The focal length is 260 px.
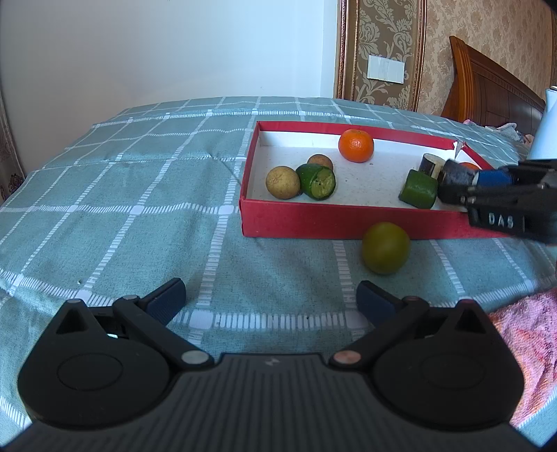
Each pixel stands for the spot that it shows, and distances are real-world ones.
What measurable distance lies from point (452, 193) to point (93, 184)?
377 millimetres

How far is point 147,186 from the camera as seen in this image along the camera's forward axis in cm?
25.2

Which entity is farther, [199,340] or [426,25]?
[426,25]

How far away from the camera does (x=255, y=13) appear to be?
62.8 centimetres

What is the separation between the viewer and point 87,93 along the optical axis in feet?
2.041

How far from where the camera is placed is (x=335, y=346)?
4.90 inches

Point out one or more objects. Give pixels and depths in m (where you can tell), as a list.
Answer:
- pink towel (529, 348)
- yellow-green fruit (385, 248): 0.150 m
- teal checked cloth (139, 209): 0.221 m
- wooden headboard (487, 87)

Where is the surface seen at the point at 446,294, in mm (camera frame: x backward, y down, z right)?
(-146, 52, 122)

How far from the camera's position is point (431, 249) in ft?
0.593

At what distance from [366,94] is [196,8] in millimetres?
643

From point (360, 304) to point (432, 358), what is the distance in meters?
0.080

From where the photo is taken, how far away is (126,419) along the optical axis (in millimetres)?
34

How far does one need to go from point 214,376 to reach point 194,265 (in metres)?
0.124

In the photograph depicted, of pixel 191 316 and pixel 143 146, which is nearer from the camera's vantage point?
pixel 191 316

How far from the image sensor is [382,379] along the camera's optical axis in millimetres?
48

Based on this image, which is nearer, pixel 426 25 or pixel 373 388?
pixel 373 388

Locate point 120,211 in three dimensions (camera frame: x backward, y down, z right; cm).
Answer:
(-21.8, -0.8, -14.4)

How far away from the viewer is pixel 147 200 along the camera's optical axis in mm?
231
